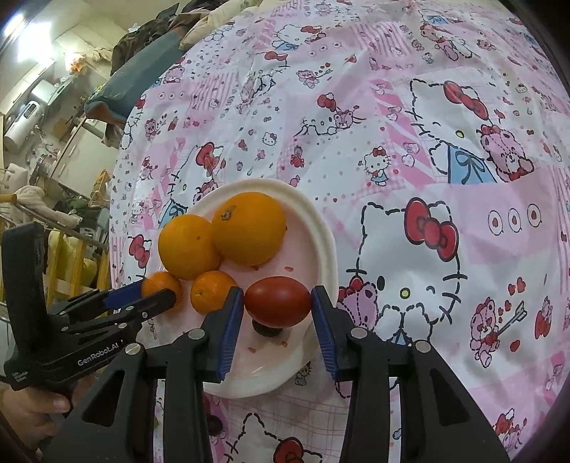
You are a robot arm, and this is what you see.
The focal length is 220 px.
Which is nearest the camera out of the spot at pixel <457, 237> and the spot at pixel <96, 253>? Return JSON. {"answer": "spot at pixel <457, 237>"}
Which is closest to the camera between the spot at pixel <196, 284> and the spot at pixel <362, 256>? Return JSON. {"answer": "spot at pixel <362, 256>"}
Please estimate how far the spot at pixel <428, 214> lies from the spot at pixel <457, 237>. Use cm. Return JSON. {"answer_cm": 2.8}
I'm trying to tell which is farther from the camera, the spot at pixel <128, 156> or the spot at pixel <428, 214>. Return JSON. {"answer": "spot at pixel <128, 156>"}
